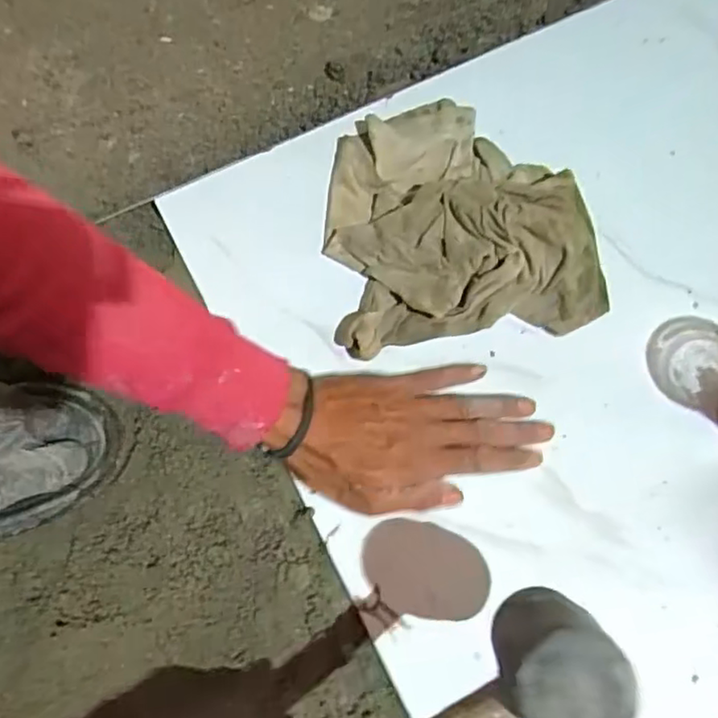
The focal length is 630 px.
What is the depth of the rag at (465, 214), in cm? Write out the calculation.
Edges: (323, 232), (595, 232)
True size: about 21.7 cm
Apparent size = 595 - 323 = 272 px
Depth = focal length * true size / apparent size = 630 * 21.7 / 272 = 50.3 cm
